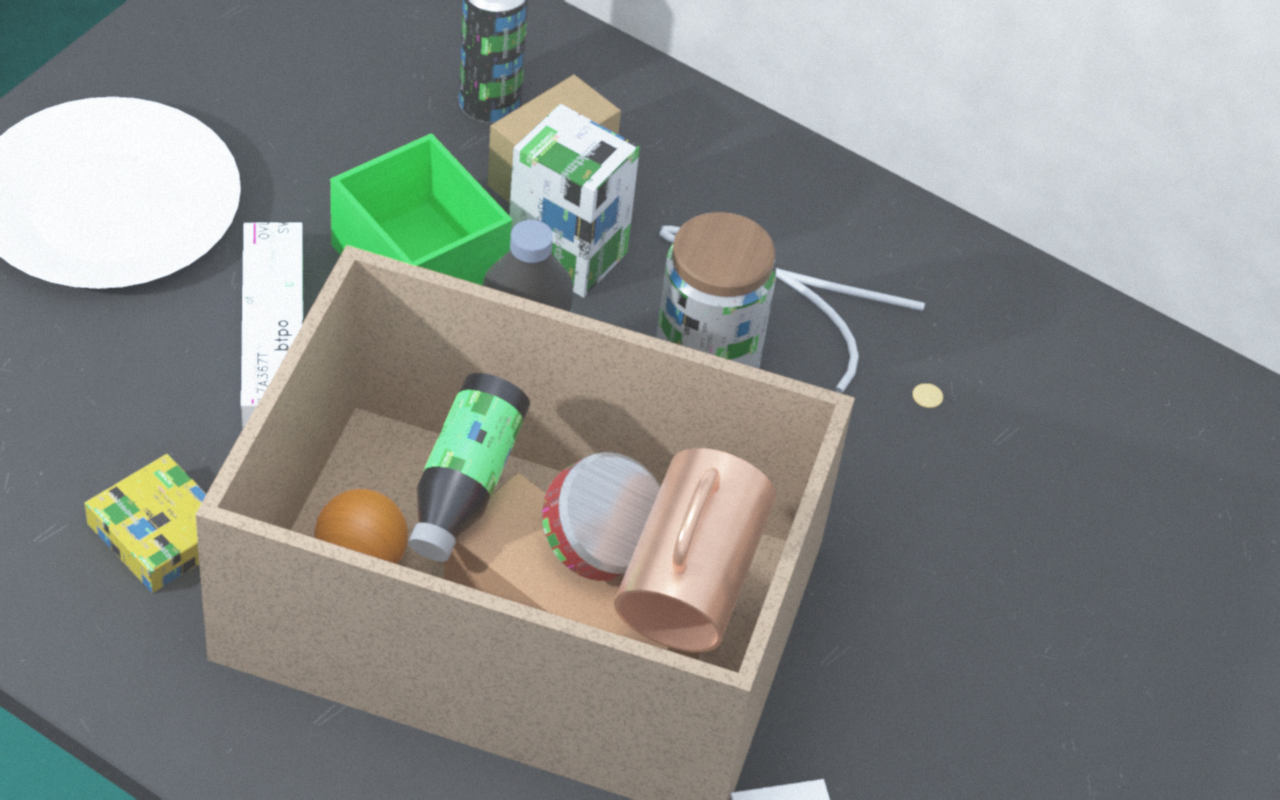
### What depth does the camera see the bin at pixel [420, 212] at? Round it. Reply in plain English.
Looking through the camera, the bin at pixel [420, 212] is about 2.1 meters away.

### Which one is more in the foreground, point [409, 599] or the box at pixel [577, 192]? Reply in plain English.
Between point [409, 599] and the box at pixel [577, 192], the one closer to the camera is point [409, 599].

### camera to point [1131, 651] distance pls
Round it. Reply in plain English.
From the viewpoint of this photo, point [1131, 651] is 1.9 meters away.

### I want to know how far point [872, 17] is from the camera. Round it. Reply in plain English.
The camera sees point [872, 17] at a depth of 2.1 meters.

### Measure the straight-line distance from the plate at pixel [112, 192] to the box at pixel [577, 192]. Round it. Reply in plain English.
Straight-line distance, the plate at pixel [112, 192] to the box at pixel [577, 192]: 0.4 meters.

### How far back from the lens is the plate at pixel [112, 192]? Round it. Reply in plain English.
The camera is separated from the plate at pixel [112, 192] by 2.1 meters.

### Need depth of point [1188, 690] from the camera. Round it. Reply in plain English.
Measured from the camera, point [1188, 690] is 1.8 meters away.

